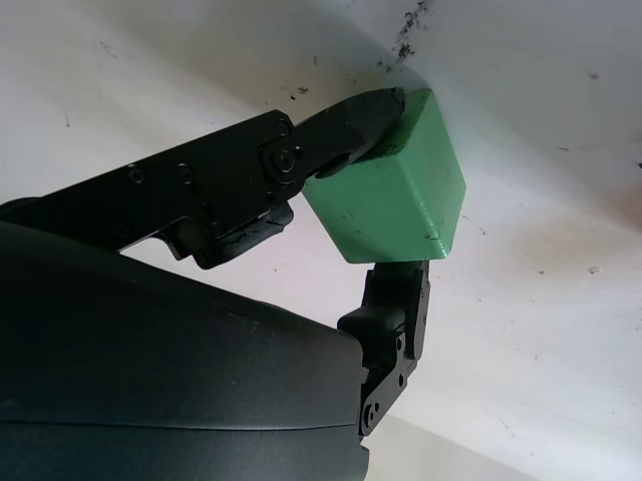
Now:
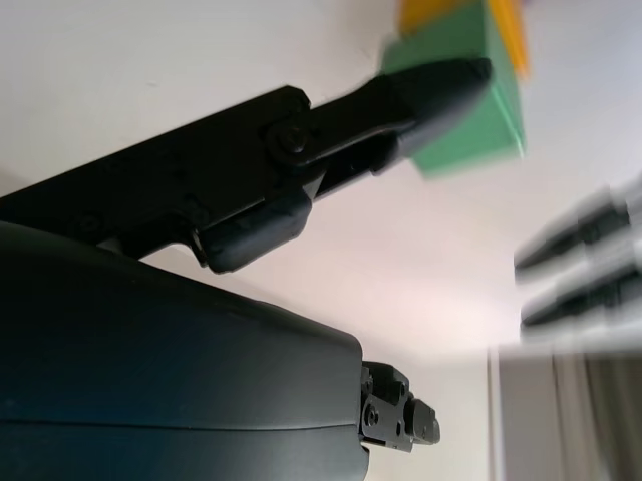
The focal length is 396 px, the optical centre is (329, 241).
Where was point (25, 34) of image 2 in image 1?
hidden
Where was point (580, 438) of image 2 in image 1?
out of view
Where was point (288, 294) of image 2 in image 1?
[403, 415]
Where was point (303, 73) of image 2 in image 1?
[444, 274]
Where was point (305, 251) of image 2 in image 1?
[427, 392]
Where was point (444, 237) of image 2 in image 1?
[618, 414]
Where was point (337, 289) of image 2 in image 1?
[462, 423]
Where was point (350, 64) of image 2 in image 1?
[509, 273]
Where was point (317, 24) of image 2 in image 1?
[469, 240]
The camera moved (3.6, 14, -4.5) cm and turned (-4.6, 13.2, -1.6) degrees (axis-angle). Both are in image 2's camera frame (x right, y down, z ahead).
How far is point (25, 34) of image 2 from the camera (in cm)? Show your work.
Match in image 1: hidden, so can't triangulate
Depth ≈ 34.9 cm
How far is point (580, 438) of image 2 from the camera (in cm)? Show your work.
Match in image 1: out of view, so can't triangulate
Depth ≈ 142.5 cm
